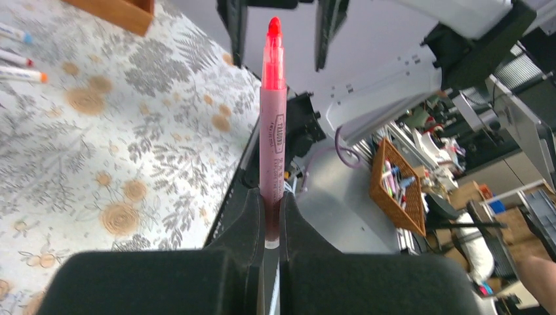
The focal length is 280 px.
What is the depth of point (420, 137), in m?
1.42
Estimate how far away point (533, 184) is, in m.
3.40
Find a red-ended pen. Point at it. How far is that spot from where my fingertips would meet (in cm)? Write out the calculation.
Where the fingertips would meet: at (275, 196), depth ≈ 14.9 cm
Red-ended pen: at (273, 88), depth ≈ 11.0 cm
Ahead = object depth - fingertip depth = 11.0 - 14.9 = -3.9 cm
Right of the fingertips ≈ 0.0 cm
Down from the fingertips ≈ -4.7 cm
Distance = sqrt(ahead^2 + right^2 + down^2) = sqrt((-3.9)^2 + 0.0^2 + (-4.7)^2) = 6.1 cm
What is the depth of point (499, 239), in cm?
301.4
